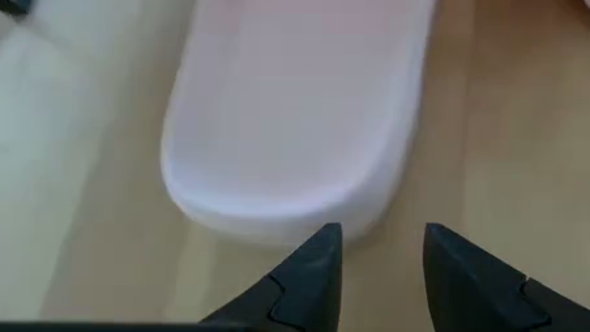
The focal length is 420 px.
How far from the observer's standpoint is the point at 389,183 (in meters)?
0.14

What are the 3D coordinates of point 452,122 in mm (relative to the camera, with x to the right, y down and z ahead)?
(57, -16, 147)

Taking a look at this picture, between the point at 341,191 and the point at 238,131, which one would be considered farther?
the point at 238,131

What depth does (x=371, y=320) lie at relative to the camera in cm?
13.1

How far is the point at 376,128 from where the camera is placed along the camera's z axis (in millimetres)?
146

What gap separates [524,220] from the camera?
5.07 inches

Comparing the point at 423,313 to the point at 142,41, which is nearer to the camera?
the point at 423,313

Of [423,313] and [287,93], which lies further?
[287,93]

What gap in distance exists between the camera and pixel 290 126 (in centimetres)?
15.5

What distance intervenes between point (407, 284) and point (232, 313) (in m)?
0.08

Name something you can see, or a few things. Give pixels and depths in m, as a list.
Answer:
- pink slide (303,86): 0.160 m

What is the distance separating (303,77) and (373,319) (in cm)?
9.0

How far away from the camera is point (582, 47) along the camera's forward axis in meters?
0.14

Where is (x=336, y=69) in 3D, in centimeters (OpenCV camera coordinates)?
(1.6, -3.6, 15.9)

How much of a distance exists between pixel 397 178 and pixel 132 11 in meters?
0.15

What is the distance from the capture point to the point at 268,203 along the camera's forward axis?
14.7 cm

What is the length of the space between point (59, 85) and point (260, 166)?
0.11m

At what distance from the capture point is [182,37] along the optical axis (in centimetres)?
19.1
